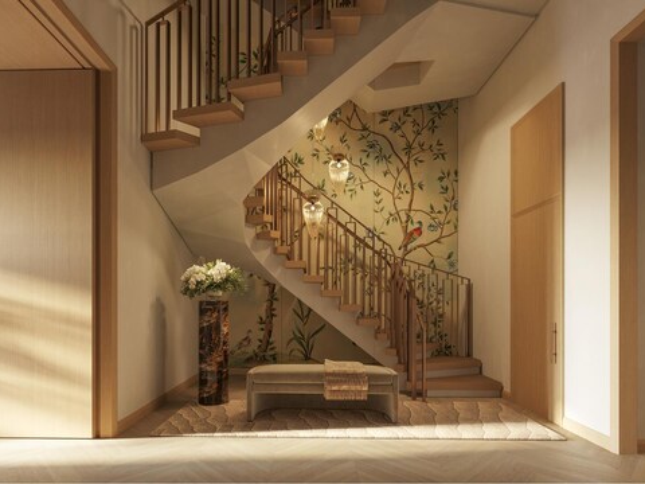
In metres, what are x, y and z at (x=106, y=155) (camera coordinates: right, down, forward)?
(-1.67, -0.67, 5.21)

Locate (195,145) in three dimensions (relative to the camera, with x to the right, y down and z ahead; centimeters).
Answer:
(-117, -88, 622)

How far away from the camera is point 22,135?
5220 millimetres

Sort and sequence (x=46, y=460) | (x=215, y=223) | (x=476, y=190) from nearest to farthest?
1. (x=46, y=460)
2. (x=215, y=223)
3. (x=476, y=190)

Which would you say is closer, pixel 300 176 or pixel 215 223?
pixel 215 223

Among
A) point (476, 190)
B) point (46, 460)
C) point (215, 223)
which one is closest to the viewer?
point (46, 460)

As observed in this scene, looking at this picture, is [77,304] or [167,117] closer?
[77,304]

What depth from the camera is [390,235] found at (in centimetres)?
965

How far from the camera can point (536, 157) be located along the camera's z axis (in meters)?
6.32

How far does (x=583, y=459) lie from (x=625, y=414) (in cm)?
42

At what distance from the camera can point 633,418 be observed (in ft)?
15.3

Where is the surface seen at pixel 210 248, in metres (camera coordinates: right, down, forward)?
(-1.33, 0.07, 7.98)

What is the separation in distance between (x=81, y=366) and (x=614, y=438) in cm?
386

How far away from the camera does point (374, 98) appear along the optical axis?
28.6 ft

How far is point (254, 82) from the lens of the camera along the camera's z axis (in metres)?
5.87

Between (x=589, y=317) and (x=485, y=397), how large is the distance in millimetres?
2383

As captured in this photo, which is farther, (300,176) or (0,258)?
(300,176)

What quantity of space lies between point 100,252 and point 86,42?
1557 mm

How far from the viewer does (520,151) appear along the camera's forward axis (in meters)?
6.81

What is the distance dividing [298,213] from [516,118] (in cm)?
334

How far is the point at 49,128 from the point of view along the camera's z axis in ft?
17.1

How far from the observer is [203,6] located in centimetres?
841

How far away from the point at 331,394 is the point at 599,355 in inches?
83.3
